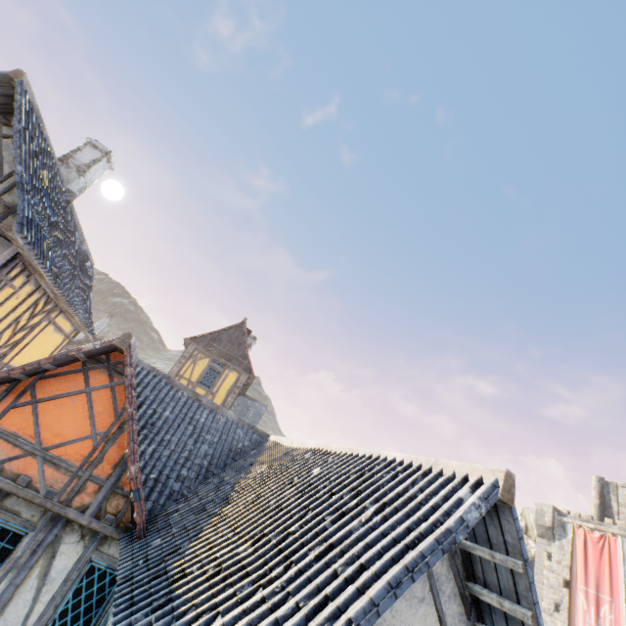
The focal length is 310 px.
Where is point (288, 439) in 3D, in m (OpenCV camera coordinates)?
(-0.68, 3.46, 8.55)

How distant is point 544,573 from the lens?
2711 cm

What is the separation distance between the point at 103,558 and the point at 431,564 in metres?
6.43

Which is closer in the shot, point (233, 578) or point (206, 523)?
point (233, 578)

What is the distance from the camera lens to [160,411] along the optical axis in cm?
820

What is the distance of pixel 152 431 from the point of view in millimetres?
7695

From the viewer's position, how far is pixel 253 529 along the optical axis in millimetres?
4309

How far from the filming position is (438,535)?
2834 millimetres

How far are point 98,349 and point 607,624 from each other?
3725 centimetres

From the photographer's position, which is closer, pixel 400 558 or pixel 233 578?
pixel 400 558

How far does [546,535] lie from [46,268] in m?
40.6

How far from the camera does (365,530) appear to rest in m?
3.29

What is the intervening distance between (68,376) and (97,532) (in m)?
3.04

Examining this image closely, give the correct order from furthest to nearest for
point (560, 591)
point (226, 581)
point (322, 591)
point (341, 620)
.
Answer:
1. point (560, 591)
2. point (226, 581)
3. point (322, 591)
4. point (341, 620)

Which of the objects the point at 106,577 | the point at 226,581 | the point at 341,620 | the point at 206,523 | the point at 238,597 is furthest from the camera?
the point at 106,577

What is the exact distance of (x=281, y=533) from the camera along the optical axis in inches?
155

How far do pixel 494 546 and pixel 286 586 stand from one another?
230cm

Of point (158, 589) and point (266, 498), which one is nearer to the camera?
point (158, 589)

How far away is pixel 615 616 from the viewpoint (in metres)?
22.5

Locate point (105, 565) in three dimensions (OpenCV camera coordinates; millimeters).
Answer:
(-3925, 4774, 5910)

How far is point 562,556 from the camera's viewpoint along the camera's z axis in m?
26.8

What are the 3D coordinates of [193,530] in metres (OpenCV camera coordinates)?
(-1.89, 3.44, 4.95)

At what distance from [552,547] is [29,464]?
127ft
